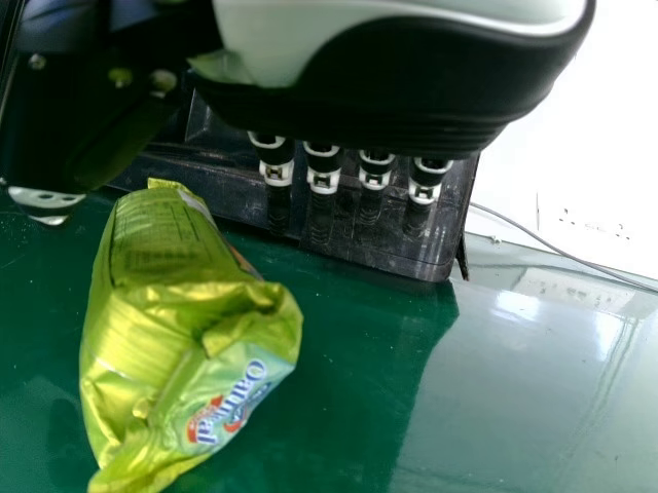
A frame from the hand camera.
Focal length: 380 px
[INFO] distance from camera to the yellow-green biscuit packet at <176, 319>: 6.5 centimeters
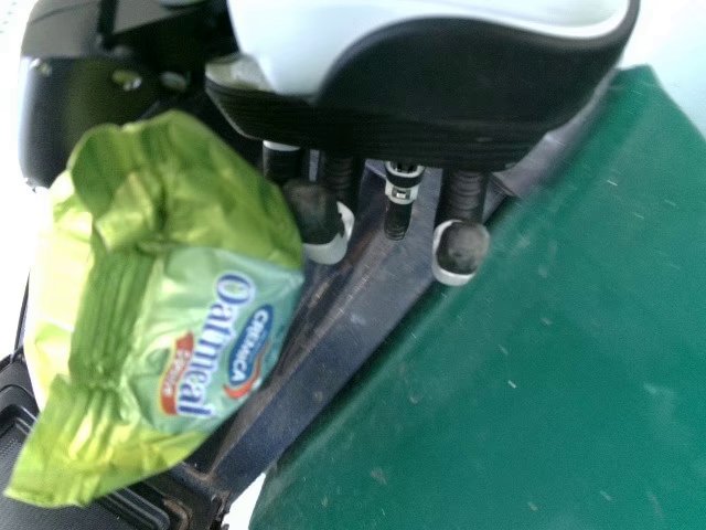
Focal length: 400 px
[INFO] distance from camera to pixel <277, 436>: 24.1 centimeters
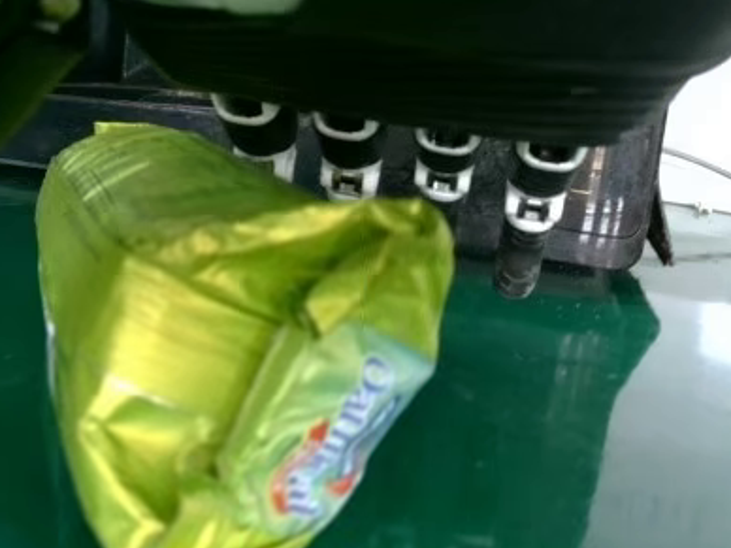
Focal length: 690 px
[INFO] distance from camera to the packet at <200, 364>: 7.7 centimeters
